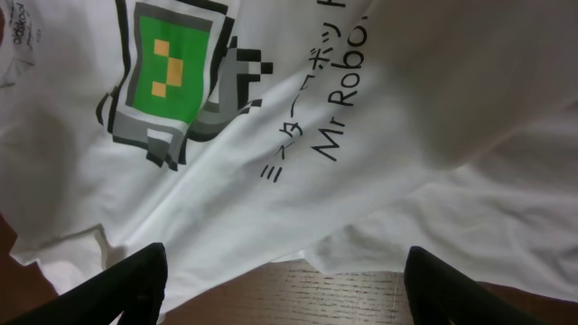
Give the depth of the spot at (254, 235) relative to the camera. ~19.8cm
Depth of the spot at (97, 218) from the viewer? ~25.9cm
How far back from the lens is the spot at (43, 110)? ~25.8cm
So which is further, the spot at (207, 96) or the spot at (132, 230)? the spot at (132, 230)
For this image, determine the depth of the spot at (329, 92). ~16.6cm
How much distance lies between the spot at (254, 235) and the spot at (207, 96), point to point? ~9.8cm
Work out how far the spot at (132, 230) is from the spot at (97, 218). ~4.4cm
